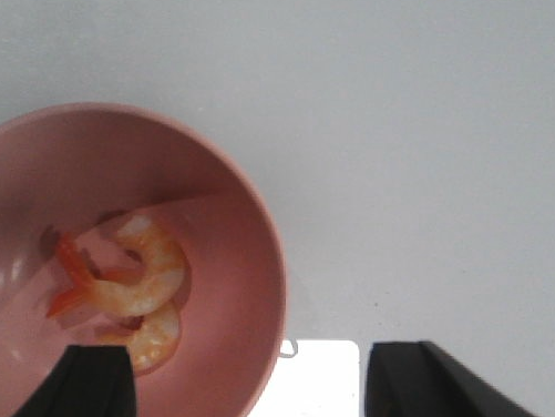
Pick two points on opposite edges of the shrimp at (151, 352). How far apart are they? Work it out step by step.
True size: about 1.9 cm
Edges: (139, 327), (159, 366)
Apparent size = sqrt((159 - 139)^2 + (366 - 327)^2) = 44 px
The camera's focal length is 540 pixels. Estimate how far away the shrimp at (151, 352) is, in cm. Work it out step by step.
Depth = focal length * true size / apparent size = 540 * 1.9 / 44 = 23.3 cm
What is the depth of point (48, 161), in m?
0.21
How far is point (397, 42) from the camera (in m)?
0.26
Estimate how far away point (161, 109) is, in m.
0.26
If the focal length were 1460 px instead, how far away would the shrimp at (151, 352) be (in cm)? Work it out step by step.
Depth = focal length * true size / apparent size = 1460 * 1.9 / 44 = 63.0 cm
